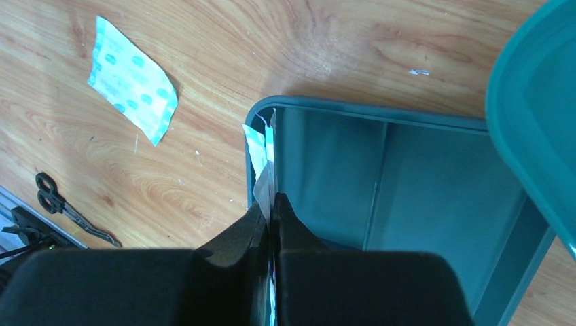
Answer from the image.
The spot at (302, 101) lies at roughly 15.1cm from the camera.
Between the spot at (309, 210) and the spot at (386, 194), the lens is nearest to the spot at (386, 194).
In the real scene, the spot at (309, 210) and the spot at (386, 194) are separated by 5.6cm, point to point.
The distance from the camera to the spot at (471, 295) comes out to 18.2cm.
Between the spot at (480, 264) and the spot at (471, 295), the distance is 2.5cm.
